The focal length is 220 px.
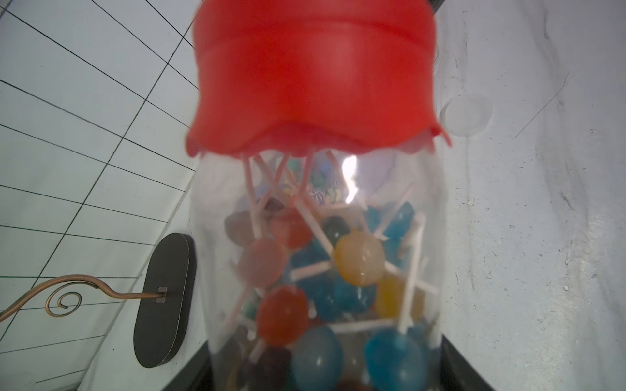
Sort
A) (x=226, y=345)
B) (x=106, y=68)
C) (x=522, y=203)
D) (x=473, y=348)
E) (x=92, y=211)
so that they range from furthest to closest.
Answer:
(x=92, y=211), (x=106, y=68), (x=522, y=203), (x=473, y=348), (x=226, y=345)

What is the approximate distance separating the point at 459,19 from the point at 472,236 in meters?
0.325

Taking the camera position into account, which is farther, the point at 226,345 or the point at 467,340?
the point at 467,340

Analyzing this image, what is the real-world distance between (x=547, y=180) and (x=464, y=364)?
11.43 inches

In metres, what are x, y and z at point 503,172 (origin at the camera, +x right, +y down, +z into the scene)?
(0.220, -0.028, 0.270)

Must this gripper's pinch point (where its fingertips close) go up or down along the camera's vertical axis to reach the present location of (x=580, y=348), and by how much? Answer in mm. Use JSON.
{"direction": "down", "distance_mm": 84}

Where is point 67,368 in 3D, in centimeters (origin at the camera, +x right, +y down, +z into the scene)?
(-52.5, 32.8, 45.1)

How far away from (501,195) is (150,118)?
58.8 centimetres

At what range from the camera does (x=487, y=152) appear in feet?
0.928

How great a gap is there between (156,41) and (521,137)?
59.1 centimetres

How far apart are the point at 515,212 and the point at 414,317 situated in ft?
0.533

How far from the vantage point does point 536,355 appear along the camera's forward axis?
0.707 feet

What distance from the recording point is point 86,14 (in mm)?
322

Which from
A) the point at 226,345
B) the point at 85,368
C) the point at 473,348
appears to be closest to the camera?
the point at 226,345

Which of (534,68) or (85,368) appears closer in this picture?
(534,68)

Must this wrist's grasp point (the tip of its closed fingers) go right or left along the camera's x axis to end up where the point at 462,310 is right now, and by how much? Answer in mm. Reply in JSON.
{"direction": "right", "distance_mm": 155}

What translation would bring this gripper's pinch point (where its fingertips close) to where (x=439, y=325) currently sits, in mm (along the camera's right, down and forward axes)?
(128, 84, 150)

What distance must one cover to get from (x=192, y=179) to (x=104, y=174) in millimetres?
149

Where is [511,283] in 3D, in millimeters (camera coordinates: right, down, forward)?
(202, 88, 237)

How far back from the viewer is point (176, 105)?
452 mm

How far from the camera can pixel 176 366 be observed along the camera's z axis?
35.8 centimetres

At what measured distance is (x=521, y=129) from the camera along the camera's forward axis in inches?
10.86

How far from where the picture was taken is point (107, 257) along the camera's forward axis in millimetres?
447

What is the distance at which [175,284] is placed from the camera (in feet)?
1.268

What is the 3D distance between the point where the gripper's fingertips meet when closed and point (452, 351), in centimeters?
4.8

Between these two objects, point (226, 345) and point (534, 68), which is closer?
point (226, 345)

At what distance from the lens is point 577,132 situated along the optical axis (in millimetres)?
254
